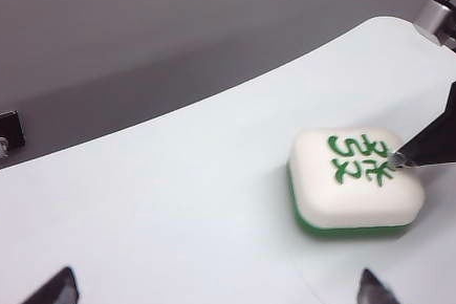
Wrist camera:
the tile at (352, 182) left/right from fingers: 3.1in right
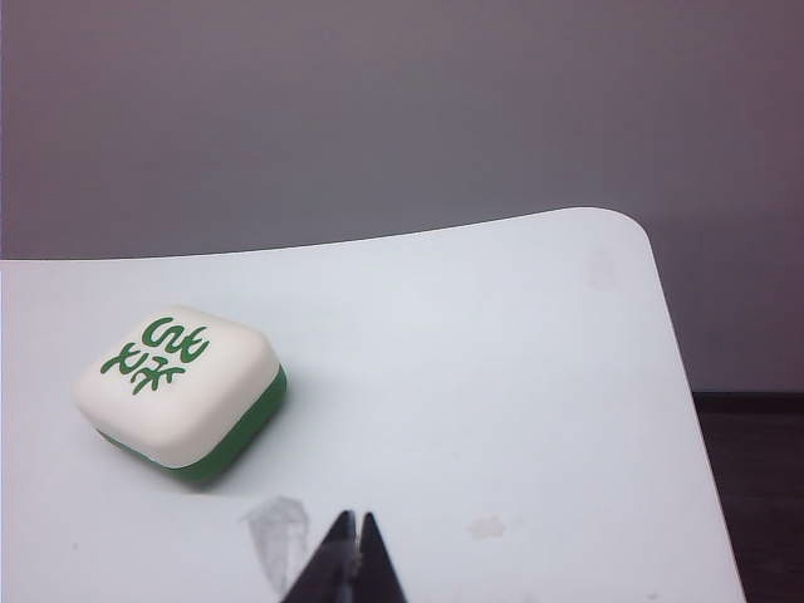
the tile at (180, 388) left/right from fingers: 4.6in left
